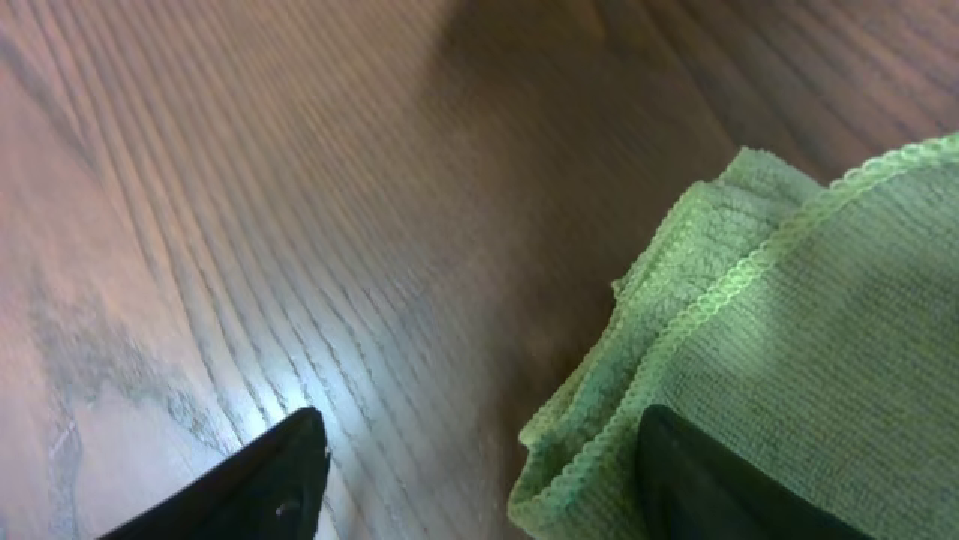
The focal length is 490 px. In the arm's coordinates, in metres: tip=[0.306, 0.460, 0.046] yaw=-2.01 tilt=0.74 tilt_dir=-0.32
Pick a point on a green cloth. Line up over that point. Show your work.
Green cloth: at (784, 329)
Where the gripper would land: (494, 438)
Gap right in the image ≈ 0.066 m
Gap up in the image ≈ 0.023 m
Image right, in the arm's axes = (cos(yaw), sin(yaw)) = (cos(-2.01), sin(-2.01)) = (-0.425, -0.905)
Image up, in the arm's axes = (-sin(yaw), cos(yaw)) = (0.905, -0.425)
Move = gap right · image right + gap up · image up = 0.066 · (-0.425, -0.905) + 0.023 · (0.905, -0.425) = (-0.007, -0.070) m
Goal = tip + move = (0.306, 0.460) + (-0.007, -0.070) = (0.299, 0.390) m
Length of the move = √((-0.007)² + (-0.070)²) = 0.070 m
Lined up before the move (within 0.02 m)? 0.070 ≥ 0.02, so no
